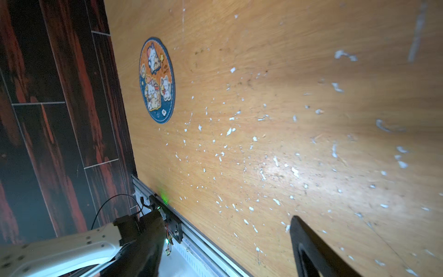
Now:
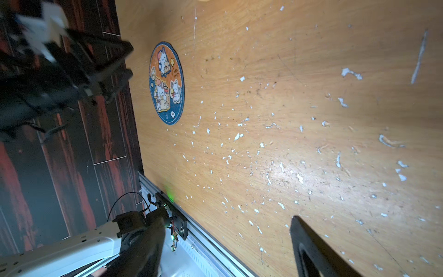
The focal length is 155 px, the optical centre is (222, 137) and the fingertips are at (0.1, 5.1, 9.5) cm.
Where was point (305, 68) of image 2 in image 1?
[297, 53]
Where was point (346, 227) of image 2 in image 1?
[345, 222]
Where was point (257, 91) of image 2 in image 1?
[248, 82]
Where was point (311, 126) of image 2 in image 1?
[305, 115]
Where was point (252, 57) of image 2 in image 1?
[242, 46]
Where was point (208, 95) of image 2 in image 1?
[198, 89]
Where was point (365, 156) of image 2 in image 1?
[362, 144]
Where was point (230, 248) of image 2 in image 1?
[226, 250]
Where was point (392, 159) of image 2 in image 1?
[391, 145]
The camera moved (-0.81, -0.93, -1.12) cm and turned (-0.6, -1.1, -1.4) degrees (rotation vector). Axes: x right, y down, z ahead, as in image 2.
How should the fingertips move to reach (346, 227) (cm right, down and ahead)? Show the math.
In image 1: (345, 222)
Lens distortion: small
With the camera's turn undone = (345, 222) rotated by (0.6, 1.1, 1.4) degrees = (347, 224)
Shift in y = 224 - 227 = -3 px, too small to triangulate
Depth by eye ≈ 16.0 cm
Right of the camera ≈ 12.9 cm
Down from the camera ≈ 8.7 cm
Offset = (right, down, depth) - fingertips = (12.9, 8.7, 16.0) - (0.1, 5.1, 9.5) = (12.8, 3.6, 6.5) cm
Between the fingers? no
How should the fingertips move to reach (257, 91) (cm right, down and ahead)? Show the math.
In image 1: (248, 82)
Lens distortion: small
With the camera's turn undone = (248, 82) rotated by (0.6, 1.1, 1.4) degrees = (253, 81)
Shift in y = 81 - 91 = -10 px
Pixels from centre = 81 - 137 = -56 px
Depth = (focal length · move down - pixels from centre · move ahead) / shift = (155 · (-0.93) - (-56) · (-1.12)) / (-10) = (-144.15 - 62.72) / (-10) = -206.87 / (-10) = 20.7 cm
Right of the camera ≈ 4.7 cm
Down from the camera ≈ -5.8 cm
Offset = (right, down, depth) - fingertips = (4.7, -5.8, 20.7) - (0.1, 5.1, 9.5) = (4.6, -10.9, 11.2) cm
Between the fingers? no
